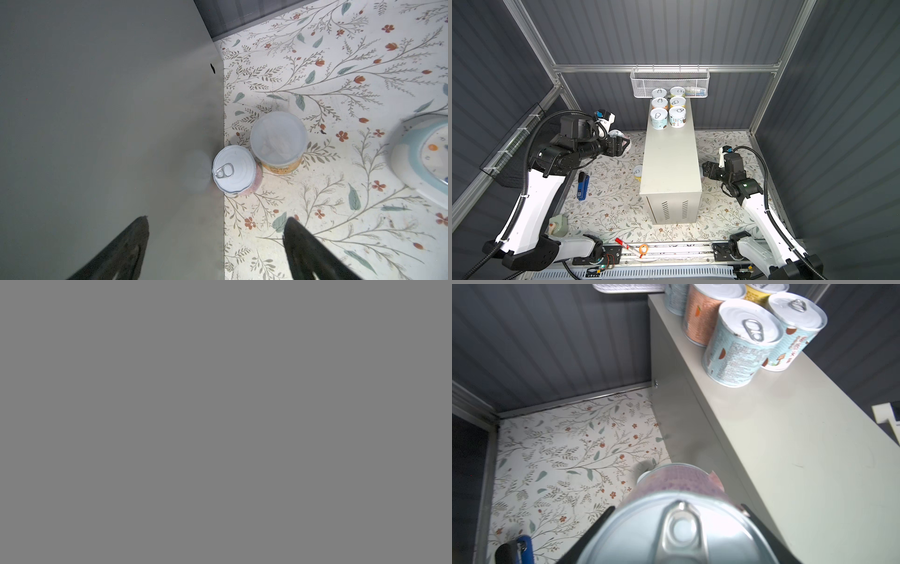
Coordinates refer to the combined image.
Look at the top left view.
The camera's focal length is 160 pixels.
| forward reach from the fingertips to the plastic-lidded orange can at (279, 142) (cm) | 12.8 |
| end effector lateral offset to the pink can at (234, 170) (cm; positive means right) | 3.2 |
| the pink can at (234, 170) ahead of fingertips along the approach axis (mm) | 144 |
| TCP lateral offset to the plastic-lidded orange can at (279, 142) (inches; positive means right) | 3.6 |
